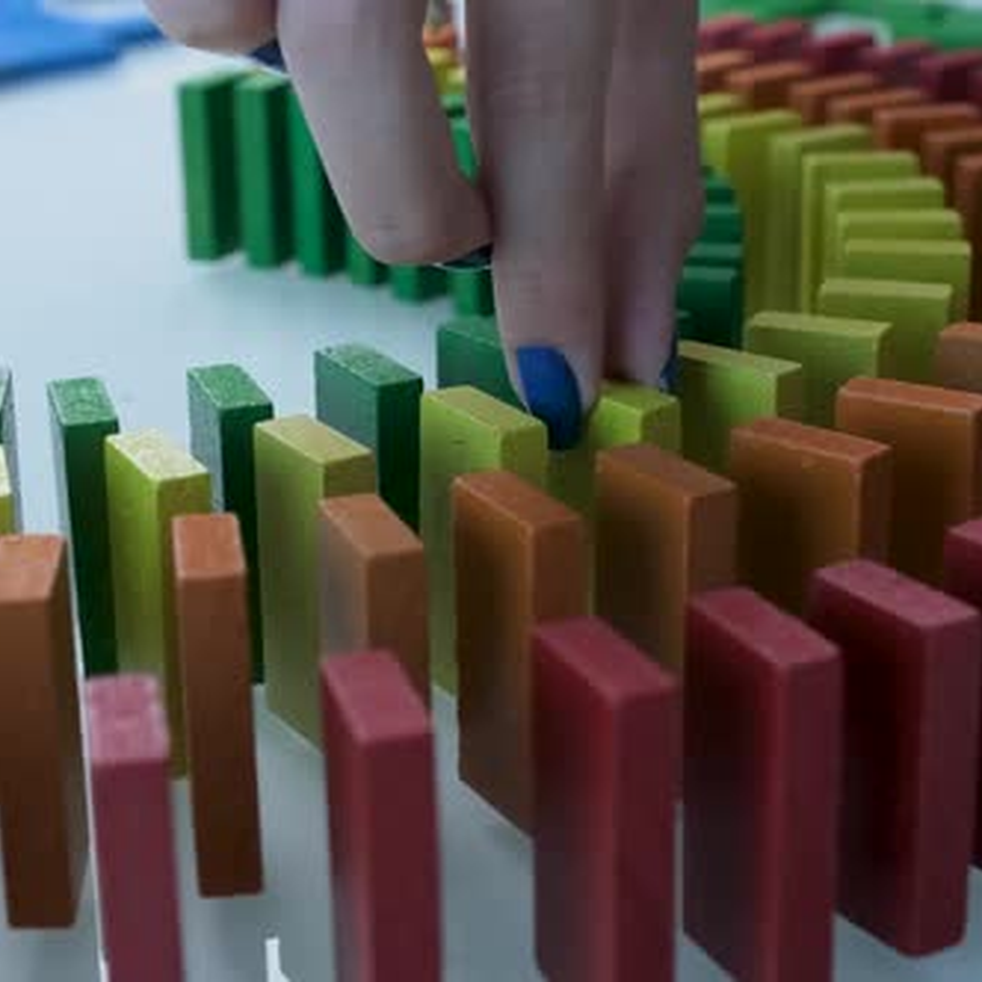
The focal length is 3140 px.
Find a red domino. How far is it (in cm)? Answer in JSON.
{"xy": [903, 752], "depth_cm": 37.9}
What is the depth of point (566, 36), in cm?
42.2
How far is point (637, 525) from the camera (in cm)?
41.4
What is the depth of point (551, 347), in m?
0.44
